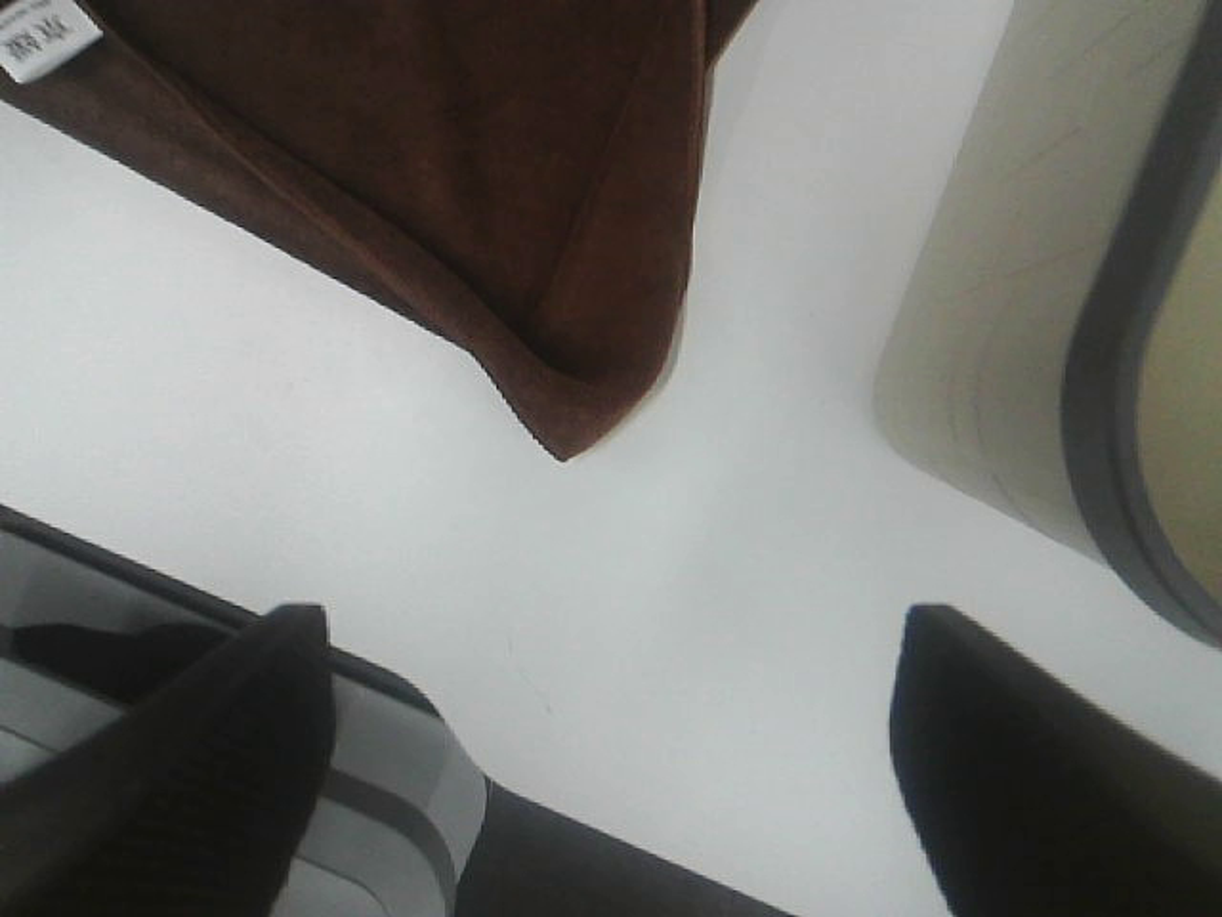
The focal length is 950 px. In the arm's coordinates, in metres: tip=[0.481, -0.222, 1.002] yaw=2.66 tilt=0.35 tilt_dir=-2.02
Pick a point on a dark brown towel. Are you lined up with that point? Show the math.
Dark brown towel: pixel (478, 161)
Spot straight below the gripper: (604, 498)
Error right in the image ≈ -0.046 m
Error up in the image ≈ 0.120 m
Image right, in the arm's axes = (cos(yaw), sin(yaw)) = (cos(2.66), sin(2.66)) = (-0.886, 0.463)
Image up, in the arm's axes = (-sin(yaw), cos(yaw)) = (-0.463, -0.886)
Move = error right × image right + error up × image up = -0.046 × (-0.886, 0.463) + 0.120 × (-0.463, -0.886) = (-0.015, -0.128) m
Target = tip + move = (0.481, -0.222) + (-0.015, -0.128) = (0.466, -0.350) m
Length of the move = √((-0.015)² + (-0.128)²) = 0.129 m
Lined up (within 0.02 m)? 0.129 ≥ 0.02, so no
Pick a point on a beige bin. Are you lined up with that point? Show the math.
Beige bin: pixel (1028, 354)
Spot straight below the gripper: (604, 498)
Error right in the image ≈ 0.095 m
Error up in the image ≈ 0.046 m
Image right, in the arm's axes = (cos(yaw), sin(yaw)) = (cos(2.66), sin(2.66)) = (-0.886, 0.463)
Image up, in the arm's axes = (-sin(yaw), cos(yaw)) = (-0.463, -0.886)
Move = error right × image right + error up × image up = 0.095 × (-0.886, 0.463) + 0.046 × (-0.463, -0.886) = (-0.105, 0.003) m
Target = tip + move = (0.481, -0.222) + (-0.105, 0.003) = (0.376, -0.219) m
Length of the move = √((-0.105)² + 0.003²) = 0.105 m
Lined up (within 0.02 m)? 0.105 ≥ 0.02, so no
